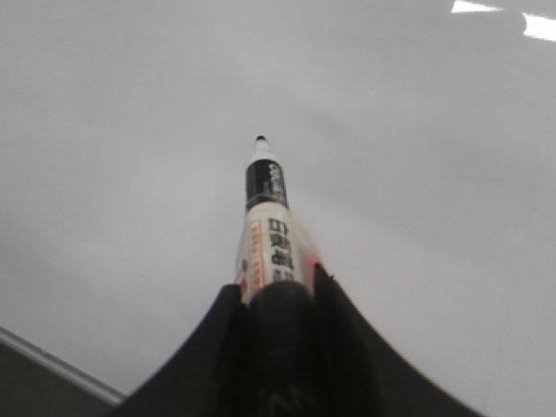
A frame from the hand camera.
Query: Find a marker. Give the pixel, then the depth in meters.
Result: (267, 220), 0.143 meters
Query: How much more distant from the viewpoint is pixel (62, 213) than pixel (233, 40)?
Result: 0.108 meters
Query: what is distance of pixel (93, 140) to the camera
Result: 0.354 meters
